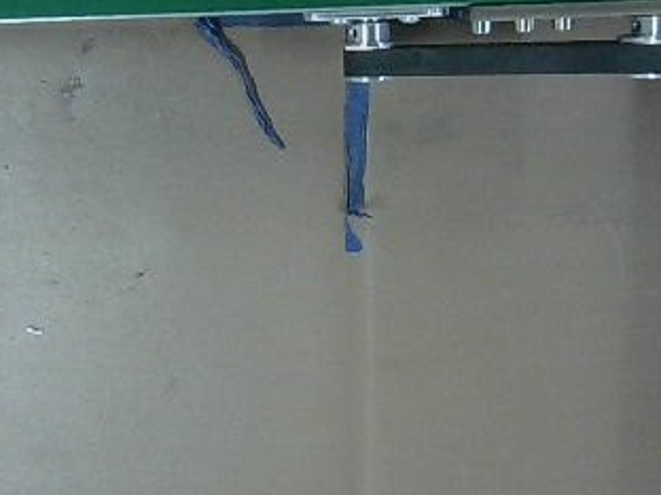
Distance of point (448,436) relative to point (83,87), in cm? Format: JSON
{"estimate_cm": 22.4}
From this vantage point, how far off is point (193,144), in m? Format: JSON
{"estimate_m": 0.416}
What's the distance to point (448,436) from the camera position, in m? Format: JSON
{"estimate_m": 0.454}
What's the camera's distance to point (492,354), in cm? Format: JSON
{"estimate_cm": 44.4}
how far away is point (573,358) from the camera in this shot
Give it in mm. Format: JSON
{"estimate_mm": 446}
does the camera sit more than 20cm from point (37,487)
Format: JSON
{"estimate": true}
